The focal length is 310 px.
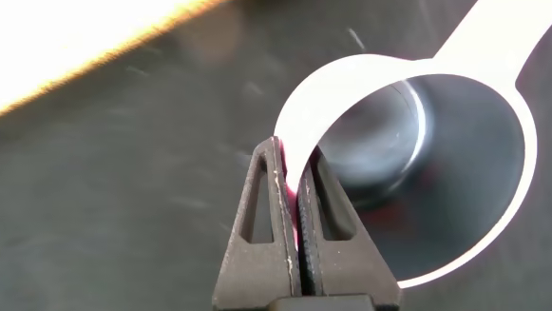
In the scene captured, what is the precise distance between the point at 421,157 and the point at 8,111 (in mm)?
267

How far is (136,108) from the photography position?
213 mm

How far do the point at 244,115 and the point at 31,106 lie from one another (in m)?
0.150

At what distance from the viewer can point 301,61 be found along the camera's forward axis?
0.222 metres

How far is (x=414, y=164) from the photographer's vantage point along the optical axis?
0.158 meters

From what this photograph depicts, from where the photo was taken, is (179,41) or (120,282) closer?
(179,41)

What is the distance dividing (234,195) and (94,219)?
0.106 meters

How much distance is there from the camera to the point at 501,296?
0.277 metres

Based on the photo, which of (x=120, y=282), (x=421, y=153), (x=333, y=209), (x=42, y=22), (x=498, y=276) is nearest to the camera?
(x=333, y=209)

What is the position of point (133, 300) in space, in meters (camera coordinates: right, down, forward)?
(-0.113, 0.115, 0.236)

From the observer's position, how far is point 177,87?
214 mm

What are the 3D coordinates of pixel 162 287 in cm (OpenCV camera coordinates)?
(-9.0, 10.5, 23.7)

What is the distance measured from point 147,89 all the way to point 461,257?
0.671 ft

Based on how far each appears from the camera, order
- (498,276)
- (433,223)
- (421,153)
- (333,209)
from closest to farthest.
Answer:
(333,209) < (433,223) < (421,153) < (498,276)

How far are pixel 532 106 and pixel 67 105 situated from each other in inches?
13.78

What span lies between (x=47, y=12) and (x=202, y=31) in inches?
4.04

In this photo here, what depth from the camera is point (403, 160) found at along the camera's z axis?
162 mm

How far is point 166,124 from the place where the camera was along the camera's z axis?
0.217 metres

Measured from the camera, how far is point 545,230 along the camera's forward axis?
0.270 m

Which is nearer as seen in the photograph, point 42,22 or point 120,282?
point 42,22

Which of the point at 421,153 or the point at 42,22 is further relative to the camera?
the point at 42,22

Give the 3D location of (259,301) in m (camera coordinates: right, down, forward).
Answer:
(-0.004, 0.032, 0.066)

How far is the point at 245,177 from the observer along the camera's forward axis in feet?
0.756
